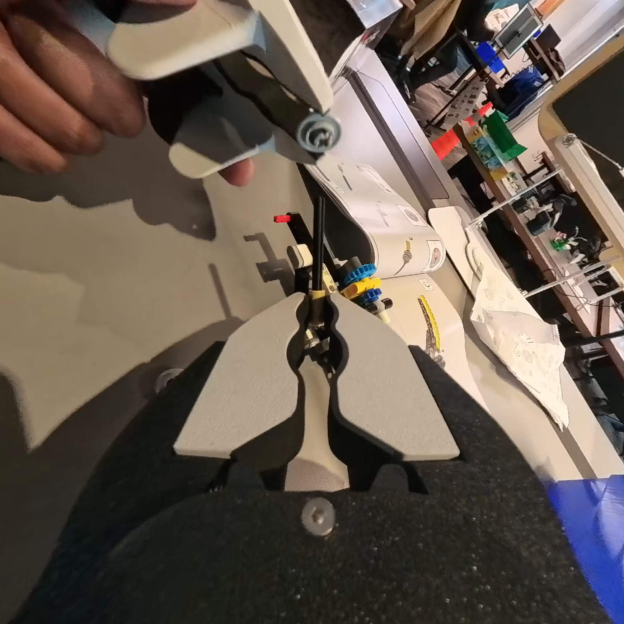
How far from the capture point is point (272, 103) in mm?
131

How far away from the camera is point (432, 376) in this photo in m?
0.083

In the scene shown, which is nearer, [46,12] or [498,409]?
[46,12]

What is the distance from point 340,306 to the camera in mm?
115

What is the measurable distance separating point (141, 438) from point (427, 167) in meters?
0.578

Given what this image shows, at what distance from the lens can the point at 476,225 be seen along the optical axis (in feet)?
1.534

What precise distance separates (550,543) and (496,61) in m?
4.708

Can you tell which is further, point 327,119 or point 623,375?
point 623,375

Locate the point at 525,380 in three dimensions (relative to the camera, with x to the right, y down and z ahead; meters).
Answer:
(0.265, 0.084, 0.351)

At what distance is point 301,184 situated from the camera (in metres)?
0.281

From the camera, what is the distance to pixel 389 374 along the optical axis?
0.276 feet

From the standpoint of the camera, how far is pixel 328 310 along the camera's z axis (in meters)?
0.122

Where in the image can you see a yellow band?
[317,295]

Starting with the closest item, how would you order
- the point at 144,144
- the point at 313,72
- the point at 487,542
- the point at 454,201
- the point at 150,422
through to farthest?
the point at 487,542, the point at 150,422, the point at 313,72, the point at 144,144, the point at 454,201

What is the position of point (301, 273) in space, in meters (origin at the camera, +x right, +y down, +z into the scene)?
(-0.007, -0.027, 0.200)

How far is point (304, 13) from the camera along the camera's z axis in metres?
0.334

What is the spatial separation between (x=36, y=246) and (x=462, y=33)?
444.3 centimetres

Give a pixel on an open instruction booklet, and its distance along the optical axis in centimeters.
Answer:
(384, 231), 25.8 centimeters

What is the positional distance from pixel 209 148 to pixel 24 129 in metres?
0.069

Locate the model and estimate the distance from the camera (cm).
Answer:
(357, 276), 18.2 cm
